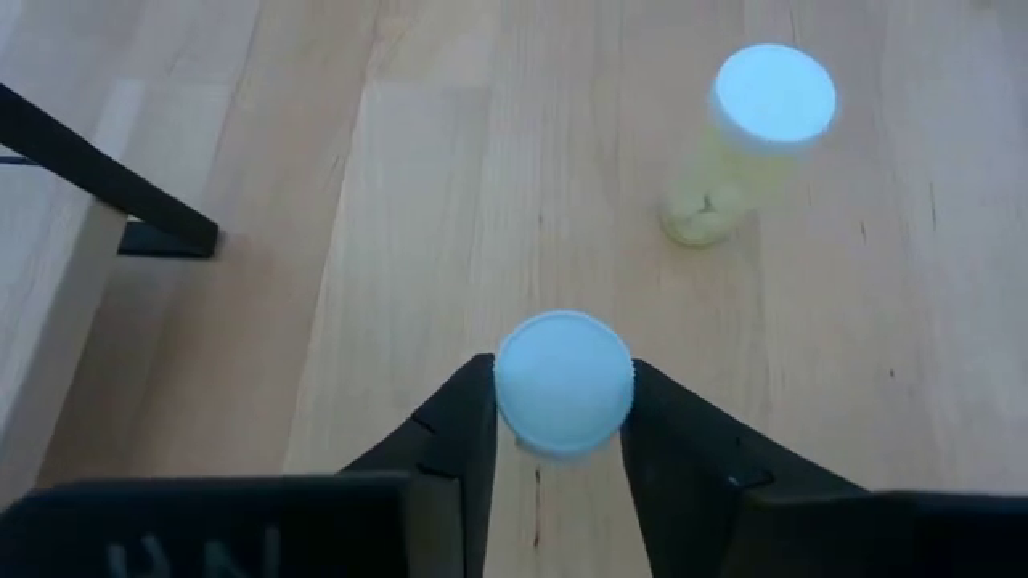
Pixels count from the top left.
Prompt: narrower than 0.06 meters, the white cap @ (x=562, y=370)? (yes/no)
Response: yes

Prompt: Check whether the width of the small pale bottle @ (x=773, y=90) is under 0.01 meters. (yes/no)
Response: no

